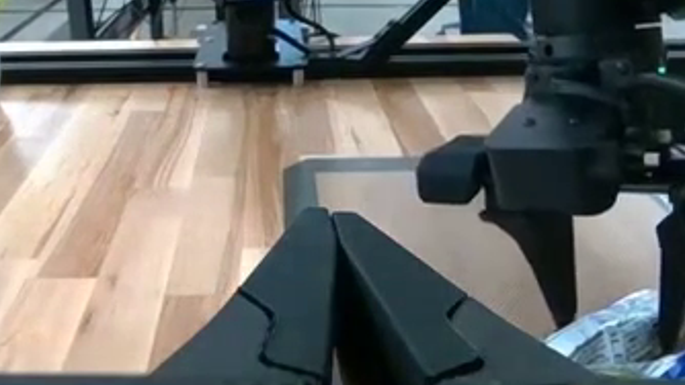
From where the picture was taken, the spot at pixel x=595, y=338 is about 0.343 meters away.
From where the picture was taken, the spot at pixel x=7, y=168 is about 0.546 meters away.
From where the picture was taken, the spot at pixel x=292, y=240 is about 0.091 meters away.
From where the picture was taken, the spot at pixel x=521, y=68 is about 0.773 meters away.
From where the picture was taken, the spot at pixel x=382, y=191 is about 0.531 meters away.
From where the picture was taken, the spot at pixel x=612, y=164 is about 0.284 meters away.
